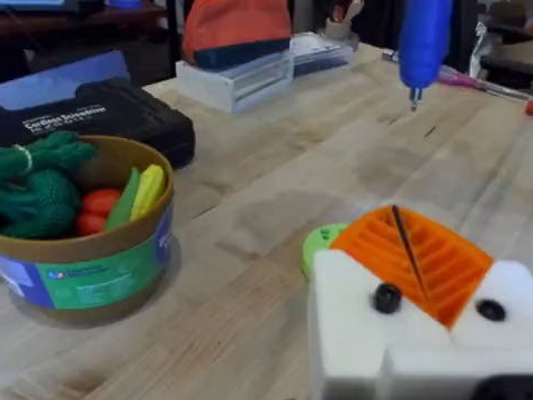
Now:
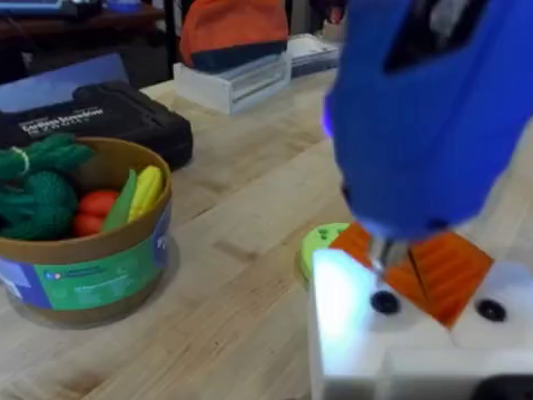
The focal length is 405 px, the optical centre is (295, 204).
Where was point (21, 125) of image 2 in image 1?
[24, 122]
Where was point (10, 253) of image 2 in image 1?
[13, 252]
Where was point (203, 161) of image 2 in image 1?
[205, 160]
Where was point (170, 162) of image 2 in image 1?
[173, 161]
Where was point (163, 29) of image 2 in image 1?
[164, 27]
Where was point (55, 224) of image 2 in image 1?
[57, 223]
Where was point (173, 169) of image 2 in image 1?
[175, 168]
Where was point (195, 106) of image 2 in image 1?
[197, 104]
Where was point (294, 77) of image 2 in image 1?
[296, 76]
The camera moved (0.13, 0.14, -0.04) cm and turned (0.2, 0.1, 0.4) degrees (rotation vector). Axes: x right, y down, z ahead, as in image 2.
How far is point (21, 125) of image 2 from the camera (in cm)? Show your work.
In image 1: (24, 122)
Lens distortion: small
With the camera's turn undone = (24, 122) rotated by (-0.2, -0.1, -0.4) degrees = (23, 125)
Disparity in x = 23 - 21 = 2 px, too small to triangulate
Depth: about 42.4 cm
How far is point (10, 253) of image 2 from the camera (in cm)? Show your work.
In image 1: (13, 252)
Lens distortion: small
With the camera's turn undone = (13, 252) rotated by (-0.2, -0.1, -0.4) degrees = (12, 255)
Disparity in x = 12 - 10 = 2 px, too small to triangulate
Depth: about 25.4 cm
